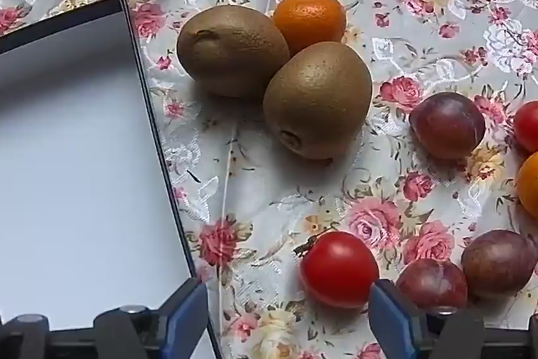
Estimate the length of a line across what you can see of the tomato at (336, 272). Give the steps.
Physical size ~ 3.3 cm
Edges: (322, 303), (355, 235)
Apparent size = sqrt((355 - 322)**2 + (303 - 235)**2) = 76 px
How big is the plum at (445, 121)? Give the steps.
Physical size ~ 3.6 cm
Edges: (427, 97), (470, 155)
Apparent size = sqrt((470 - 427)**2 + (155 - 97)**2) = 72 px
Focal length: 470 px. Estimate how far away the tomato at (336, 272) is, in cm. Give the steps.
Distance from the camera = focal length * physical size / apparent size = 470 * 3.3 / 76 = 20.4 cm
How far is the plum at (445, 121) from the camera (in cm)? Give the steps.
Distance from the camera = focal length * physical size / apparent size = 470 * 3.6 / 72 = 23.5 cm
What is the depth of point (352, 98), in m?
0.210
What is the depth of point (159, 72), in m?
0.253
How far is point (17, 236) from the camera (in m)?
0.215
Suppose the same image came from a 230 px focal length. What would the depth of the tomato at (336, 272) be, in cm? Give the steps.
Distance from the camera = focal length * physical size / apparent size = 230 * 3.3 / 76 = 10.0 cm
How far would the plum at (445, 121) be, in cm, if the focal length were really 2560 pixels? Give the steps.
Distance from the camera = focal length * physical size / apparent size = 2560 * 3.6 / 72 = 128.0 cm
